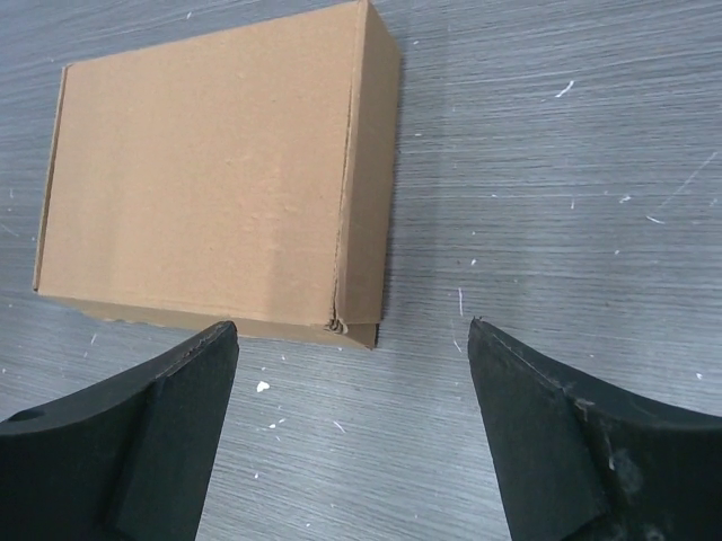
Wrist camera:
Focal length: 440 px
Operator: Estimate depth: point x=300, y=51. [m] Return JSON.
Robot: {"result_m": 0.255}
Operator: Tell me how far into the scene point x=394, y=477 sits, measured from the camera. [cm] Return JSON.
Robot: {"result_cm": 27.2}
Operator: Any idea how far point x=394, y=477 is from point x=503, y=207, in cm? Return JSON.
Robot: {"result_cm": 17.7}
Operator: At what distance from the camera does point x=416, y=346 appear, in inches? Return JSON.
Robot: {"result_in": 10.8}
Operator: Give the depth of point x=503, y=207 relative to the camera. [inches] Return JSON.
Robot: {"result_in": 10.3}
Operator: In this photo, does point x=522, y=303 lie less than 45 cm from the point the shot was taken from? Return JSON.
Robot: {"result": true}
